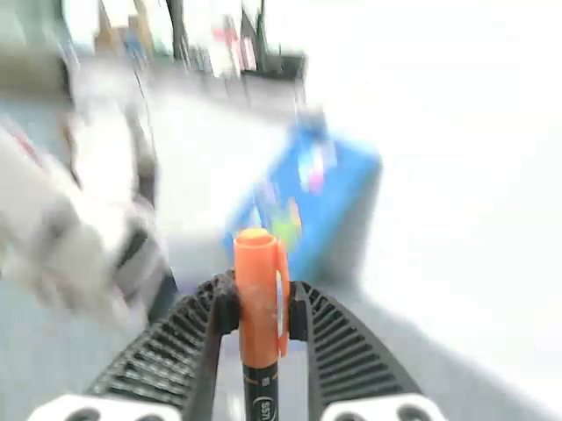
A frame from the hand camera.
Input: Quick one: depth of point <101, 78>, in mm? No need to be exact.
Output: 1704 millimeters.
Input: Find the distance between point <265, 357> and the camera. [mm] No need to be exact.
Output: 121 millimeters.
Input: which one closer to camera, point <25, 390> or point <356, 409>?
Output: Point <356, 409>.
